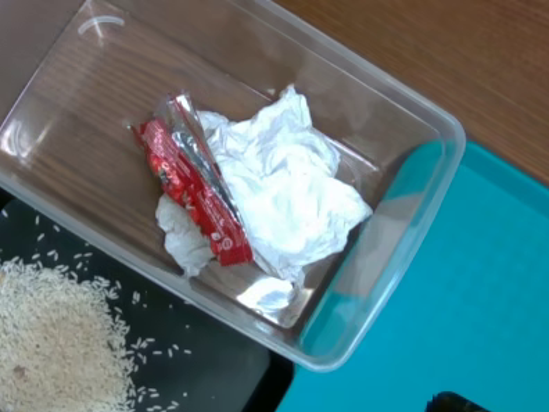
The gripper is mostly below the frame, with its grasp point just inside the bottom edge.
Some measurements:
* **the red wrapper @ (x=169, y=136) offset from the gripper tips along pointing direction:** 25.5 centimetres
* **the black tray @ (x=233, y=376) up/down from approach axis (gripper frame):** 17.8 centimetres down
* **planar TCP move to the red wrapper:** 3.1 centimetres to the left, 0.4 centimetres up
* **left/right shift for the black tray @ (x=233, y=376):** 1.7 centimetres to the right
